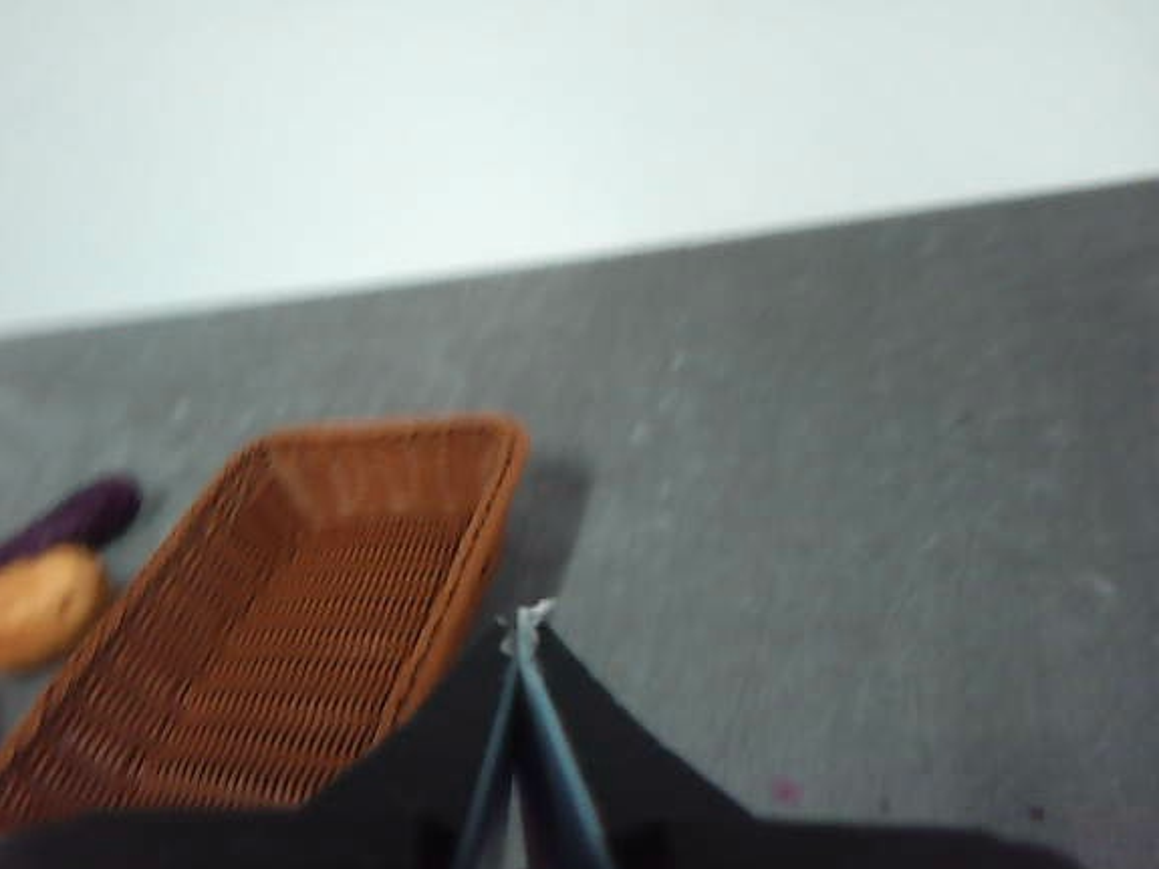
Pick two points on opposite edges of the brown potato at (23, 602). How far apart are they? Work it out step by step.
True size ≈ 6.3 cm
Endpoints: (7, 564), (48, 659)
Size in pixels = √((48 - 7)² + (659 - 564)²) = 103 px
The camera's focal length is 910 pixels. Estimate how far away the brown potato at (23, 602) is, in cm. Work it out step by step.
Depth = focal length × true size / size in pixels = 910 × 6.3 / 103 = 55.7 cm
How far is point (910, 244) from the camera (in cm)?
67.1
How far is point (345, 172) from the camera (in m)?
0.805
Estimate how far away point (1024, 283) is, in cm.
59.3
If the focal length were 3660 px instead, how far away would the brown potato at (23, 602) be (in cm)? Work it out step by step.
Depth = focal length × true size / size in pixels = 3660 × 6.3 / 103 = 223.9 cm
